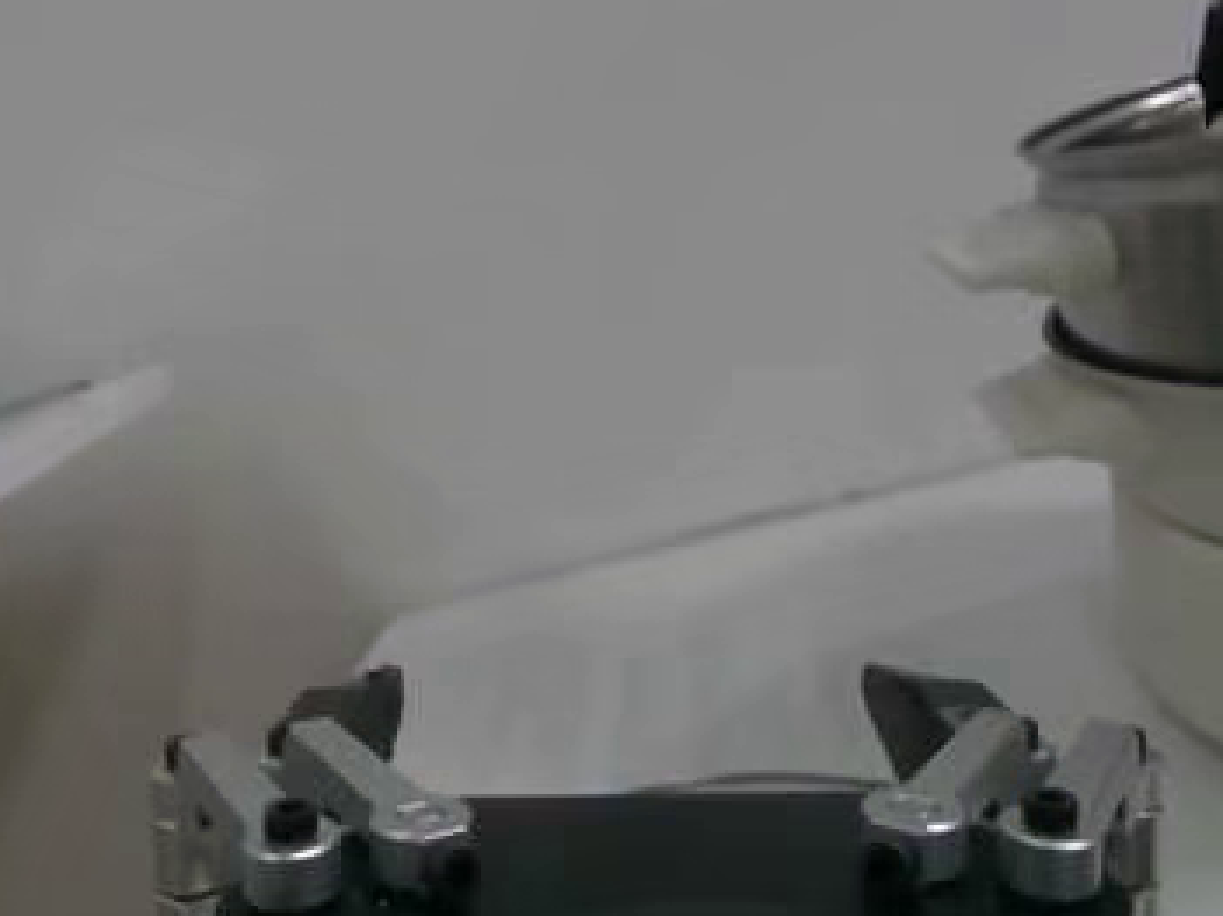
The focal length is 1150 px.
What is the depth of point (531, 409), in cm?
74.1
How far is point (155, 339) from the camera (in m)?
0.746
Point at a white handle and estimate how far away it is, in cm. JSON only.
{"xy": [1033, 249], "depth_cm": 37.3}
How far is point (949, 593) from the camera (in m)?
0.574
